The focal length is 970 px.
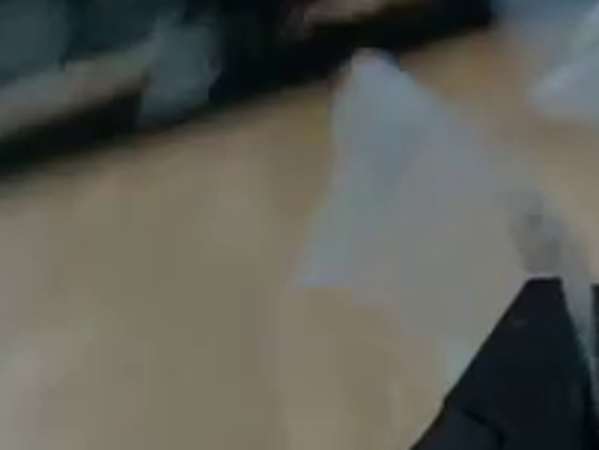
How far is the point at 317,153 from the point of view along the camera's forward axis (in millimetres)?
575

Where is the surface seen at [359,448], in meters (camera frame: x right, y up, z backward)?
(0.024, -0.082, -0.362)

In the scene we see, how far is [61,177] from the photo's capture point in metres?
0.671

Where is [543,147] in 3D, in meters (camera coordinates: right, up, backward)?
(0.129, 0.041, -0.496)

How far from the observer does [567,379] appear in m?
0.078

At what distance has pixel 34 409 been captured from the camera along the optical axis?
0.456m

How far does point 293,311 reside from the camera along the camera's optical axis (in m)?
0.451

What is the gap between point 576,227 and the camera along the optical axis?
42.7 cm

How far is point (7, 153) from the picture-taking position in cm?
68.7

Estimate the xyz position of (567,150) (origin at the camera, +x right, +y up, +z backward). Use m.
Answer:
(0.139, 0.038, -0.485)

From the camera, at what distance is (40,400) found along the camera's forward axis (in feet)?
1.514

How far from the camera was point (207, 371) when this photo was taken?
17.18 inches

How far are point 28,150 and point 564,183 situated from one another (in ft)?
1.237
